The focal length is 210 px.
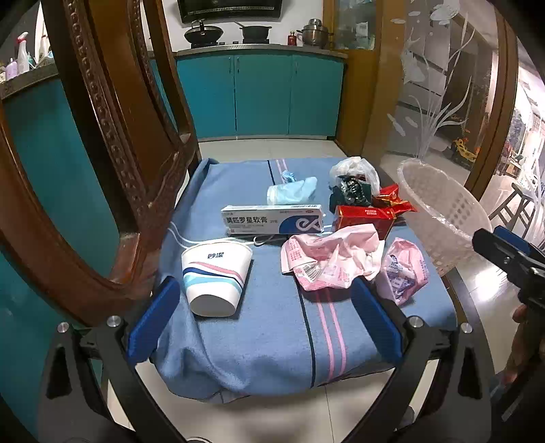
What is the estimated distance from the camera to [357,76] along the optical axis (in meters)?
1.14

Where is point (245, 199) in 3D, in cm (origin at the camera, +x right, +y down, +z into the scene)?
(-3.5, -3.8, 38.2)

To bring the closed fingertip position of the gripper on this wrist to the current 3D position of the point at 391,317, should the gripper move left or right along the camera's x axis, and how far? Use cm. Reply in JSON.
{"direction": "right", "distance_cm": 5.4}

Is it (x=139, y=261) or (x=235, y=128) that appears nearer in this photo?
(x=139, y=261)

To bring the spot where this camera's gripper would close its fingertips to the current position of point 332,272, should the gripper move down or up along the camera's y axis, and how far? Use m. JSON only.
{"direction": "down", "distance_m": 0.023}

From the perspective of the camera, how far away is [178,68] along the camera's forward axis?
114.0cm

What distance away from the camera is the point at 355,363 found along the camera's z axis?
184mm

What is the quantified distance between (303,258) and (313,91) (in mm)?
1574

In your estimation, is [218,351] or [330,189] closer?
[218,351]

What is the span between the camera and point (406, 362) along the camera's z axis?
4.4 cm

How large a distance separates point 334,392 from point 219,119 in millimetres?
1757

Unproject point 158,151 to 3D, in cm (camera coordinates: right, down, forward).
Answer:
(-14.5, -9.3, 25.1)

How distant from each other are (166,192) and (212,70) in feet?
4.69

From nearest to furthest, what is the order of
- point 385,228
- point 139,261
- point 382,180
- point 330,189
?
point 139,261, point 385,228, point 330,189, point 382,180

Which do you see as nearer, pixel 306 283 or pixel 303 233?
pixel 306 283

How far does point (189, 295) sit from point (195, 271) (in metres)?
0.03

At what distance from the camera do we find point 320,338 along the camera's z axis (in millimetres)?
199

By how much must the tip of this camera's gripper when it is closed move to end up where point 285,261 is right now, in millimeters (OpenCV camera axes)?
(28, 20, 141)

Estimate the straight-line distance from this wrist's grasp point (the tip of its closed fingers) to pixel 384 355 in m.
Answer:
0.09

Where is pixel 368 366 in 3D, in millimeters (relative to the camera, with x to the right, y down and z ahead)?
(133, 187, 194)

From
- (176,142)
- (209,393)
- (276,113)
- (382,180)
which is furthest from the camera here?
(276,113)

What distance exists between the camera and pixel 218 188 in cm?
40.4

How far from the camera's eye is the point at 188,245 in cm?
29.6

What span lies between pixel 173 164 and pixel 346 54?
1.66 meters

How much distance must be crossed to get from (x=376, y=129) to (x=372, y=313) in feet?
4.41

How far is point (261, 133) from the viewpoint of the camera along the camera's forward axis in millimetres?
1605

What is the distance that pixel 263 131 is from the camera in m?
1.60
